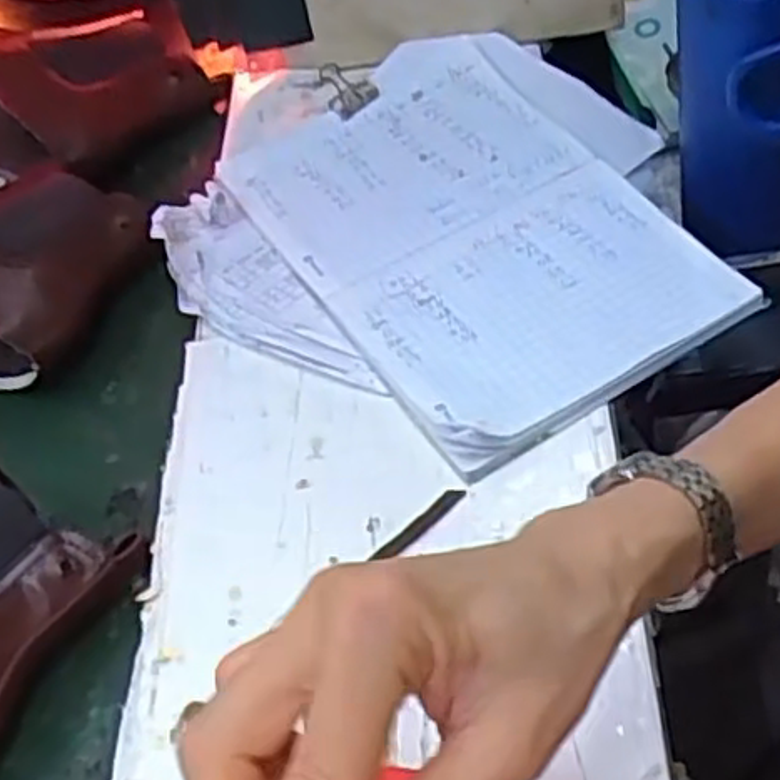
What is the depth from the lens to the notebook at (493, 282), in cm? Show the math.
Opposite edges: (383, 62), (611, 400)
Real size across the line of sight ~ 25.3 cm
Apparent size = sqrt((611 - 383)**2 + (400 - 62)**2) = 408 px
Focal length ~ 1030 px
Depth = focal length * real size / apparent size = 1030 * 25.3 / 408 = 63.9 cm
